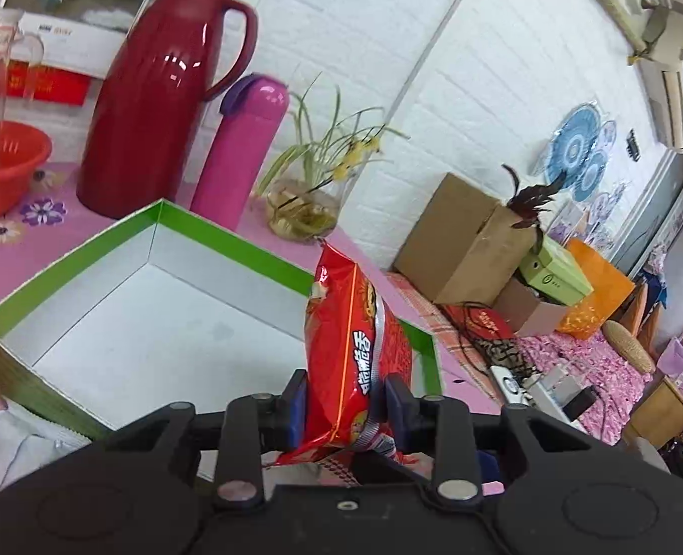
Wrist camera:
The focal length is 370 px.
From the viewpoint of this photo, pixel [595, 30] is 26.0 in away.
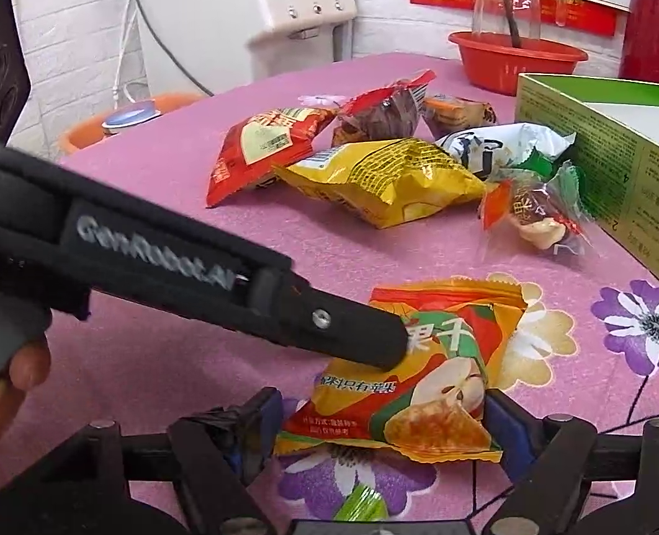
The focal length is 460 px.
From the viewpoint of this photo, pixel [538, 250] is 9.3 in away.
